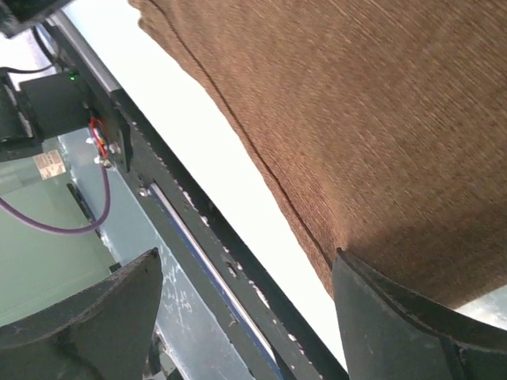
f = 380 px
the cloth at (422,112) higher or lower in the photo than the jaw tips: higher
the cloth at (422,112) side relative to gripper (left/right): right
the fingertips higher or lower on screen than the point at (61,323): higher
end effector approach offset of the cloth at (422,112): 11 millimetres
